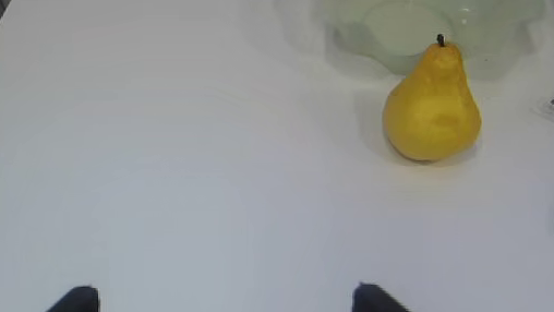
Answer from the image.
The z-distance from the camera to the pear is 15 inches.
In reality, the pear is 3 inches wide.
